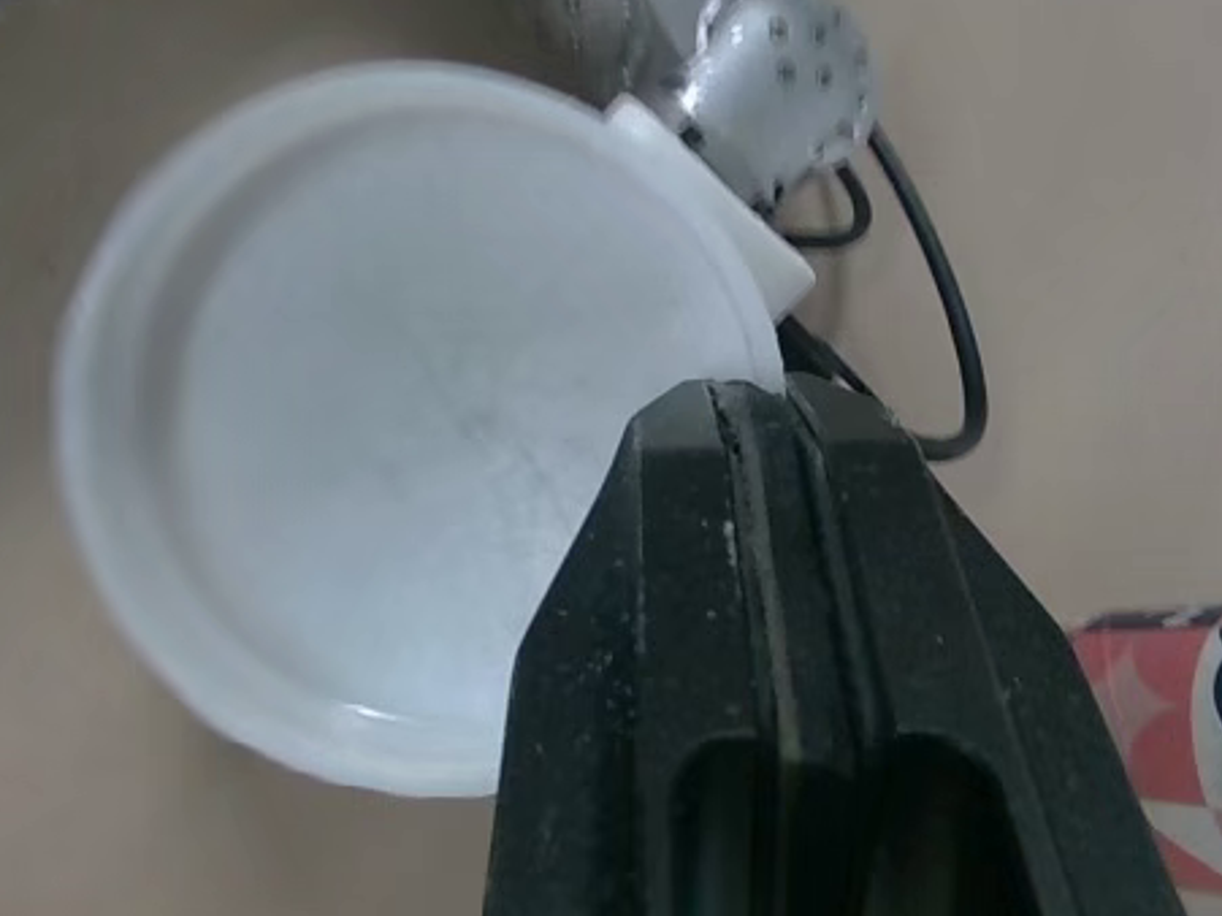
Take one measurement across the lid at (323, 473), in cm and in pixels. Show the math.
Actual size ~ 6.3 cm
Opposite edges: (174, 686), (582, 105)
Size in the image = sqrt((582 - 174)**2 + (686 - 105)**2) = 710 px
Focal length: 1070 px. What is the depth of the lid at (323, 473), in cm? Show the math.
Depth = focal length * actual size / size in the image = 1070 * 6.3 / 710 = 9.5 cm
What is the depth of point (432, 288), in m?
0.10
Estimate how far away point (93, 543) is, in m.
0.09
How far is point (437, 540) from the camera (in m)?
0.10
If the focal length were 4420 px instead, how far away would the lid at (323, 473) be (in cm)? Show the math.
Depth = focal length * actual size / size in the image = 4420 * 6.3 / 710 = 39.2 cm
